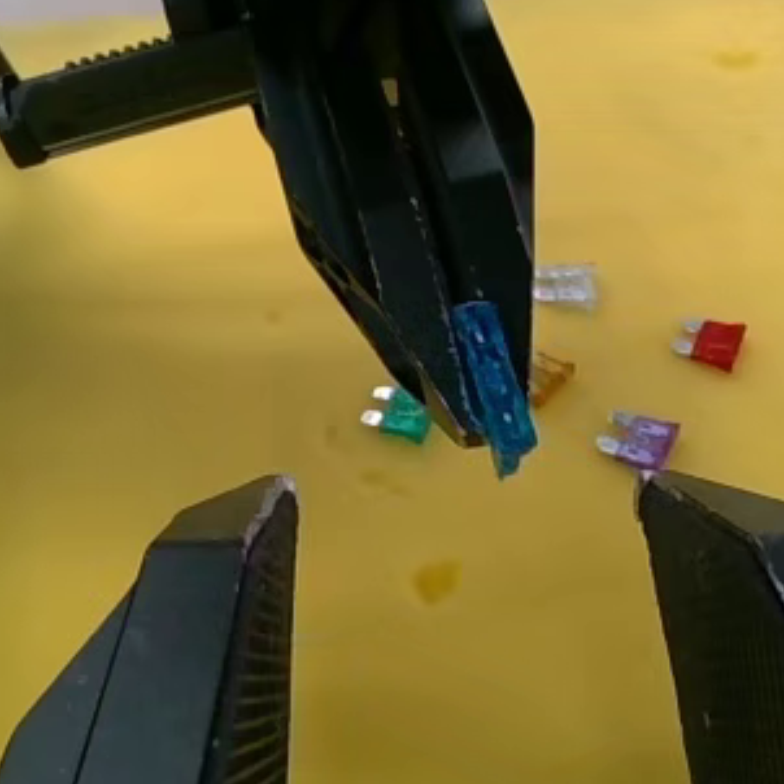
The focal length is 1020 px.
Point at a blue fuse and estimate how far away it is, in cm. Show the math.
Position in the image: (502, 406)
Edge pixels: (467, 305), (519, 460)
Size in pixels = √((519 - 467)² + (460 - 305)²) = 163 px
True size ≈ 2.0 cm
Distance from the camera = focal length · true size / size in pixels = 1020 · 2.0 / 163 = 12.5 cm
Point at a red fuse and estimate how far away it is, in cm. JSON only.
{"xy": [717, 341], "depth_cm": 29.7}
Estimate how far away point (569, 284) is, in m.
0.319
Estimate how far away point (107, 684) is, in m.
0.066
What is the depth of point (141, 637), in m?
0.069
